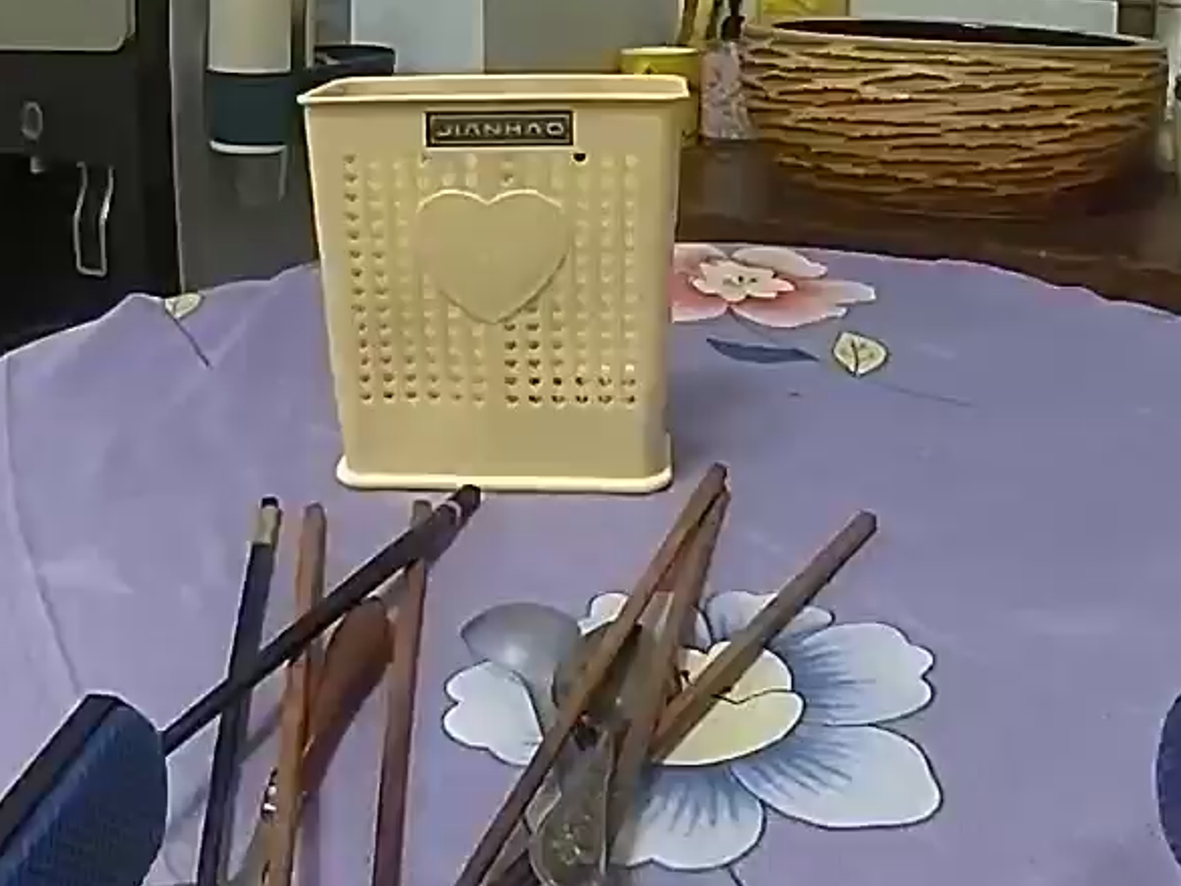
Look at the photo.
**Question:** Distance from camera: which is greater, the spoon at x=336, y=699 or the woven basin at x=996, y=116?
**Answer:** woven basin

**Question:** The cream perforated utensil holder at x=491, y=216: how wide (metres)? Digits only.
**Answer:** 0.129

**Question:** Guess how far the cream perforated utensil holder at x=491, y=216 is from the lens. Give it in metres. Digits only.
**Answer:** 0.445

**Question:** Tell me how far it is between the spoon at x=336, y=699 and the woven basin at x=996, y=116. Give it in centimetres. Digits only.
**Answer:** 73.5

